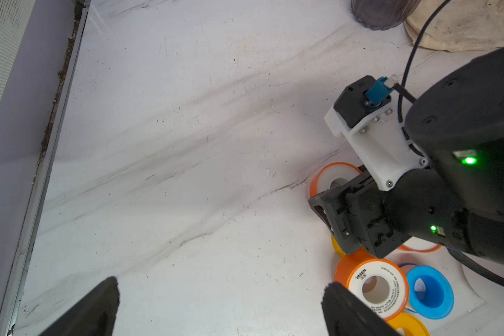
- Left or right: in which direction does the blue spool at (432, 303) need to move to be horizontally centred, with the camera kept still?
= left
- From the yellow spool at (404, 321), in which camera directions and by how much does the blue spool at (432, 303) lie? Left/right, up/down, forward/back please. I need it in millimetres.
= 37 to the right, 17 up and 4 forward
